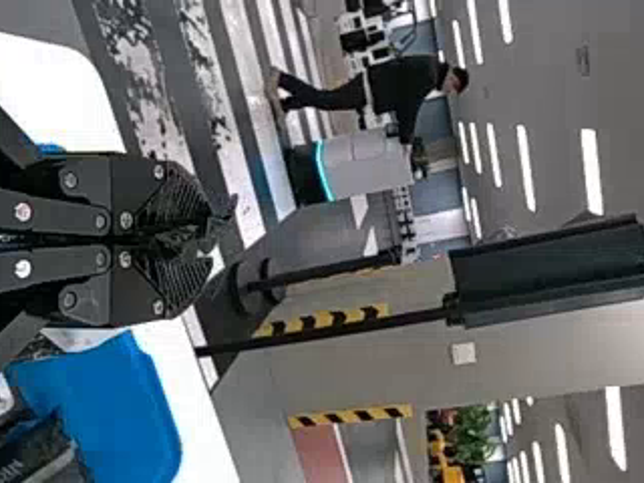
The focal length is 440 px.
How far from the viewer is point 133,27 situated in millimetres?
1987

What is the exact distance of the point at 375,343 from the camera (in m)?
2.55

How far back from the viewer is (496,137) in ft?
25.41

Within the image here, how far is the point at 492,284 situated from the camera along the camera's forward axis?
161.4cm

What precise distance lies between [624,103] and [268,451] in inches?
137.19

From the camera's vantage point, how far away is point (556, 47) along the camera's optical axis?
428.3 cm

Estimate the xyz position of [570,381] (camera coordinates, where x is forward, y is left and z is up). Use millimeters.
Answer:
(2384, -1414, -798)

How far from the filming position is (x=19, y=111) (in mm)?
427

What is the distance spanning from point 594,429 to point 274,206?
15.838 feet

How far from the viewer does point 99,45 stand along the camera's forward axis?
1.74 meters

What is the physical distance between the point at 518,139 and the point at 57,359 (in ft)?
22.64

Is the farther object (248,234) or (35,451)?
(248,234)

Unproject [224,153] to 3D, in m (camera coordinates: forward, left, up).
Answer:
(2.666, 0.584, 0.530)

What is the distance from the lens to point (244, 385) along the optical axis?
92.57 inches

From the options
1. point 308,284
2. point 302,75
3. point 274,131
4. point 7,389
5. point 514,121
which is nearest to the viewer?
point 7,389

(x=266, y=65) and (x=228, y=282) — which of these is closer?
(x=228, y=282)

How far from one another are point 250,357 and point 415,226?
34.659 feet

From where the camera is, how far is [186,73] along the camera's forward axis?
7.837 feet

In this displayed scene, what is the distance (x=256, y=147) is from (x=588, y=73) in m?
2.96

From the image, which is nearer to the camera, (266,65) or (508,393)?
(508,393)

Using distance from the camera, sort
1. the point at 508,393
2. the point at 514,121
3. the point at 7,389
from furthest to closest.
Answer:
the point at 514,121
the point at 508,393
the point at 7,389

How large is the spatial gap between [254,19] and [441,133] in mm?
9519

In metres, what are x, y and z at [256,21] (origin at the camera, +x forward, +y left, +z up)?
(3.765, 0.558, 1.901)
